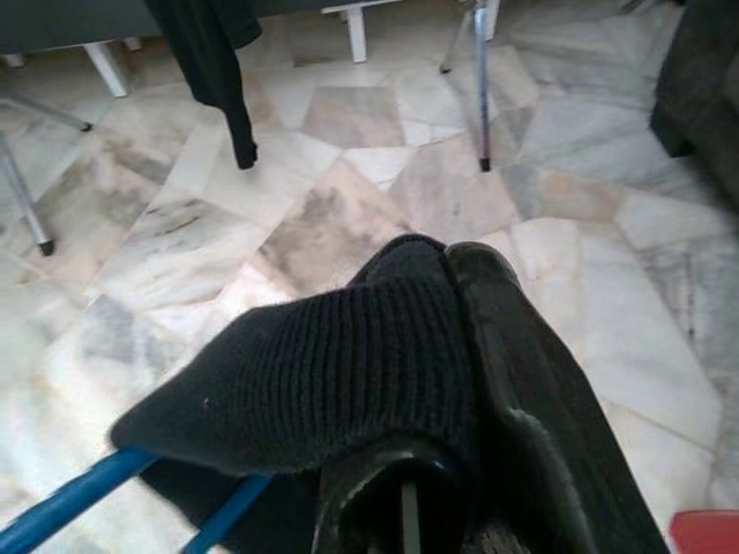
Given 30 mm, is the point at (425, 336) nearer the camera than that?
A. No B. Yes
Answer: A. No
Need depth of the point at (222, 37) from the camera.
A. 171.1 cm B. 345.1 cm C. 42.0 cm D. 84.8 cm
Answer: D. 84.8 cm
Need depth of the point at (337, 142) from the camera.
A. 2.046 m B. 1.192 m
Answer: B. 1.192 m
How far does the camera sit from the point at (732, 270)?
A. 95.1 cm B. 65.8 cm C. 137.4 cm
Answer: A. 95.1 cm
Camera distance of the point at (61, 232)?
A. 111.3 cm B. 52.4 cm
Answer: A. 111.3 cm
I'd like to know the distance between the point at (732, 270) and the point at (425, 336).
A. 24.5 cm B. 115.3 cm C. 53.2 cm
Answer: B. 115.3 cm
